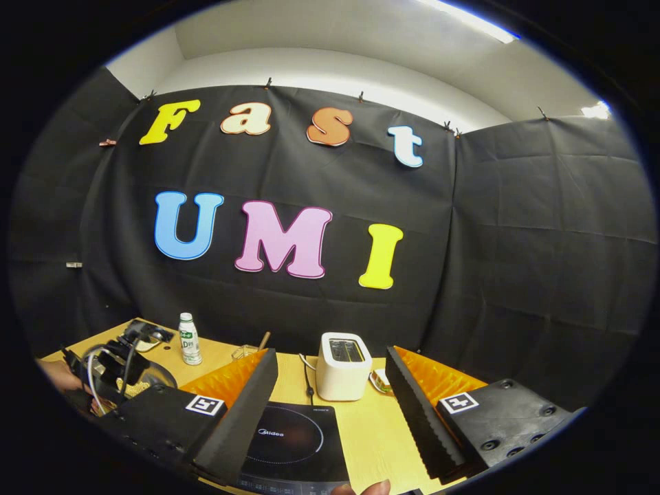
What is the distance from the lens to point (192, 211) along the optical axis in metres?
0.776

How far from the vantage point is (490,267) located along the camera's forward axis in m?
0.778

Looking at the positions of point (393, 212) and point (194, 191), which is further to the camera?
point (393, 212)

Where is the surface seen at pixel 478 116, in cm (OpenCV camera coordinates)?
(125.5, -127.7, 121.5)

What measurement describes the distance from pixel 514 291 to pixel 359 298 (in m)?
0.678

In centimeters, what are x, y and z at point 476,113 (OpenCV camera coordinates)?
(124.6, -131.3, 121.7)

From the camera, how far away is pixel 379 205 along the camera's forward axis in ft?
3.069

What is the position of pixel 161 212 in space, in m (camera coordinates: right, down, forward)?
(-0.722, -0.178, 0.730)

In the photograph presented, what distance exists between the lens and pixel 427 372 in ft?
0.314

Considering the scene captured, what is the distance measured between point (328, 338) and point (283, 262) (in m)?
0.392

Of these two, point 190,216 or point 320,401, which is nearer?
point 320,401

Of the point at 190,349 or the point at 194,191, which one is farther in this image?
the point at 194,191

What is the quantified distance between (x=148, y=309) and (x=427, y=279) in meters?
1.346

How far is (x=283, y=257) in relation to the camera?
86.1 centimetres

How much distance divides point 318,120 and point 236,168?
46.6 cm

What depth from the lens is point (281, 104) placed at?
2.789ft

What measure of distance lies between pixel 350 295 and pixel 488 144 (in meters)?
1.202

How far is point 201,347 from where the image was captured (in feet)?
2.111

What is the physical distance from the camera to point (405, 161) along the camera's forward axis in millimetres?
973

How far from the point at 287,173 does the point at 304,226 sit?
0.872 ft

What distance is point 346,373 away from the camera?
0.448 metres
